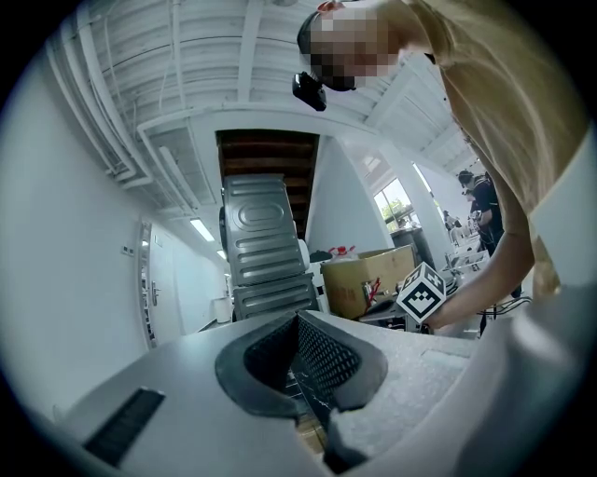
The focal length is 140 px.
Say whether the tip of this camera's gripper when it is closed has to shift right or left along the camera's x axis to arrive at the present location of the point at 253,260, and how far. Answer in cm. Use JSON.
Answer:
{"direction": "left", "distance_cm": 29.4}

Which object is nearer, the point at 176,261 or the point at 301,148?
the point at 301,148

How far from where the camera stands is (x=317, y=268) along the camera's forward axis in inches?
61.54

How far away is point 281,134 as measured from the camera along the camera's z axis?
5.064ft

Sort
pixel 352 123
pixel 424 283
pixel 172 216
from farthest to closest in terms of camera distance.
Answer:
pixel 172 216 → pixel 352 123 → pixel 424 283

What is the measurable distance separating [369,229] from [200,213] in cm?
271.4

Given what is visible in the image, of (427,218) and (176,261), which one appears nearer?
(427,218)

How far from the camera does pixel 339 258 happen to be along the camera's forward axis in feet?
3.388

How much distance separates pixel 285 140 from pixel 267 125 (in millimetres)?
388

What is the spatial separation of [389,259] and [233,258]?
0.978 metres

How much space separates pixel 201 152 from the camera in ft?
4.039

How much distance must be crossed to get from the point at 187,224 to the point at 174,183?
4.945ft

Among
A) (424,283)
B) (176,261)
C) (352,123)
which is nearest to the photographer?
(424,283)

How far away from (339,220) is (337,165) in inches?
27.34

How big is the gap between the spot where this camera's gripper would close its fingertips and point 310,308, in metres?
0.851

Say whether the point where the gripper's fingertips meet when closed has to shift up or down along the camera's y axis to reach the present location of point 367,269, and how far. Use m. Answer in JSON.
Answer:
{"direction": "down", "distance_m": 0.119}

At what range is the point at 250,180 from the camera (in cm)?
100.6

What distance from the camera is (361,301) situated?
0.810 metres

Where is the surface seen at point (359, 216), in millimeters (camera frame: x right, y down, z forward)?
(645, -250, 1430)

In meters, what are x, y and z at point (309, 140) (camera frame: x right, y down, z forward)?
(0.132, -1.349, 1.663)

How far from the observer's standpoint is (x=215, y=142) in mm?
1188

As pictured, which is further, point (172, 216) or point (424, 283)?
point (172, 216)

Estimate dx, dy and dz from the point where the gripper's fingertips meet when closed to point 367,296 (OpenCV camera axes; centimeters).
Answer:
(36.0, 25.7, 58.2)

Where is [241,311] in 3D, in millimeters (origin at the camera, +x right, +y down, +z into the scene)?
(-338, 419, 732)

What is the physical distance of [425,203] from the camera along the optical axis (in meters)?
1.368

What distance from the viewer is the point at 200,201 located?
78.04 inches

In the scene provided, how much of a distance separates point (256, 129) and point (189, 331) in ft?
11.376
